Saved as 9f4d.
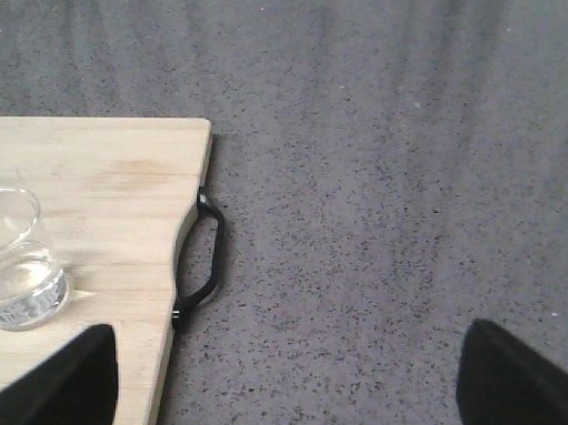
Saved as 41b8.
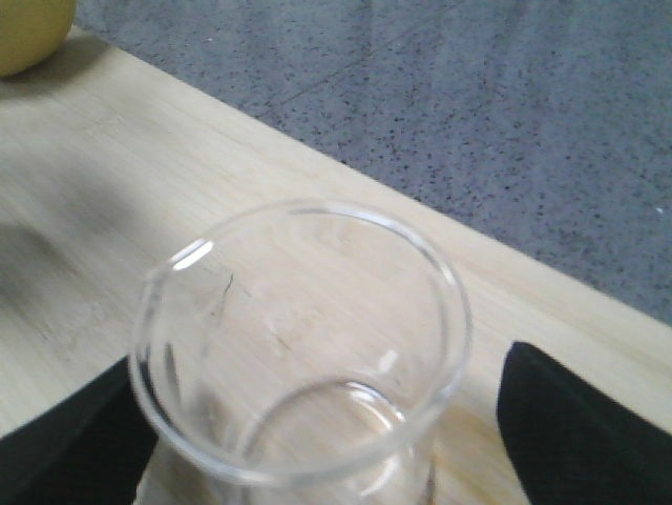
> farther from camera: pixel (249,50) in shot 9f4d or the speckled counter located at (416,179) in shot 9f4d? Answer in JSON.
{"result": "pixel (249,50) in shot 9f4d"}
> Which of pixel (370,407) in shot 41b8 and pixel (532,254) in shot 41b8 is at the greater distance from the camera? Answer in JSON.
{"result": "pixel (532,254) in shot 41b8"}
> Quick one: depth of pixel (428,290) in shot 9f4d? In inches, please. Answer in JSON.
{"result_in": 12.8}
